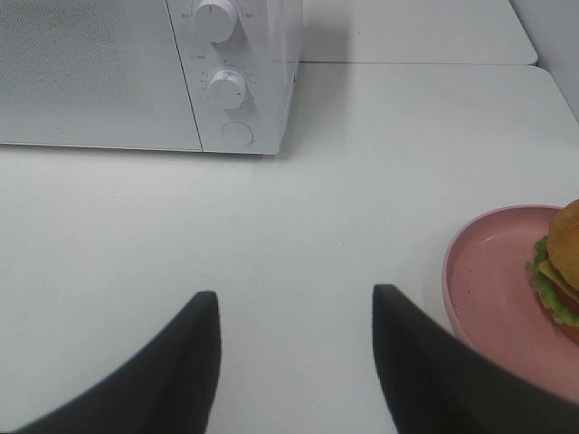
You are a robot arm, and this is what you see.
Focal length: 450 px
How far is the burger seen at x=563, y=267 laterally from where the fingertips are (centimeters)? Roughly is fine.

The arm's lateral step to align the jaws with the burger seen at x=563, y=267 is 21 cm to the right.

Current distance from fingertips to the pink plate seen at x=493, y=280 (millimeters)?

The distance separating the pink plate seen at x=493, y=280 from the fingertips is 346 mm.

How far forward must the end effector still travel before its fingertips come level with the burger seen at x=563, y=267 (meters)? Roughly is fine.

Along the gripper's pointing direction, the burger seen at x=563, y=267 lies ahead of the fingertips by 0.20 m.

